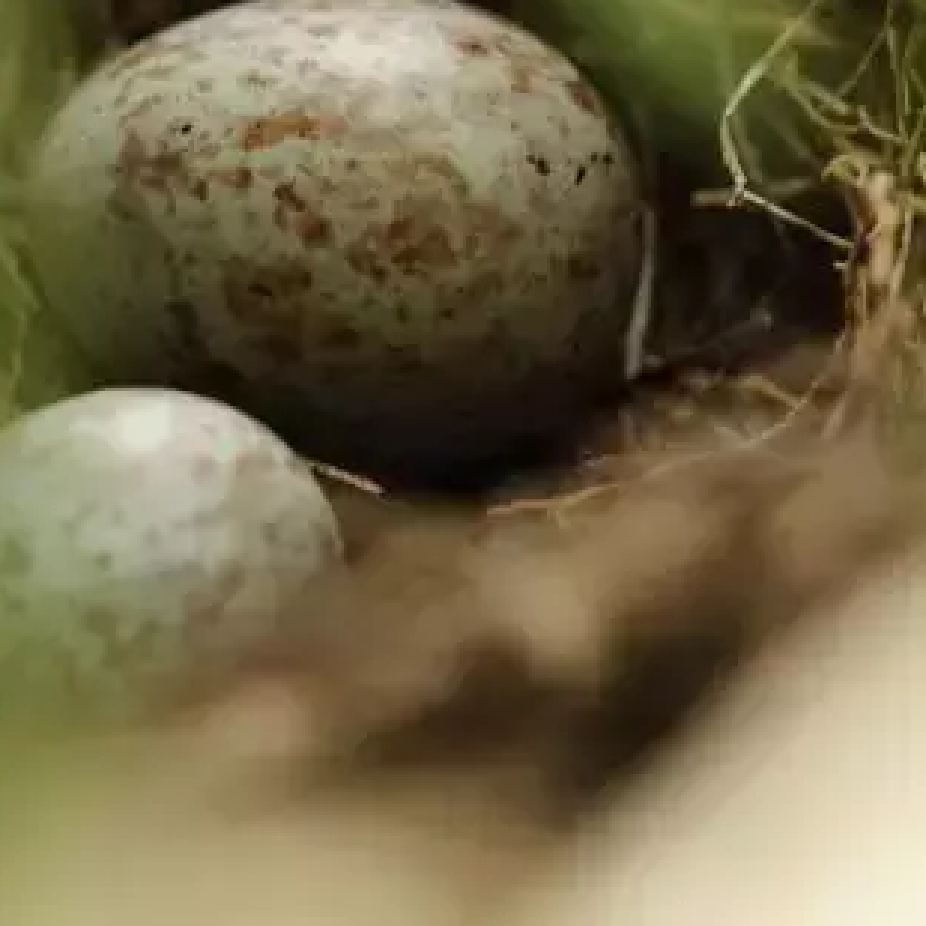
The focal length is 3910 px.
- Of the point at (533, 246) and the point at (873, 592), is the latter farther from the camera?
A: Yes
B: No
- B
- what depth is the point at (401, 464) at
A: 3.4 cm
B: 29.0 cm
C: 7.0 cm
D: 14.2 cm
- D
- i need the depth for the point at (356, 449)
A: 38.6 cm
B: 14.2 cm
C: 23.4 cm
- B
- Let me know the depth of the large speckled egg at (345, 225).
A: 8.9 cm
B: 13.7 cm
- B
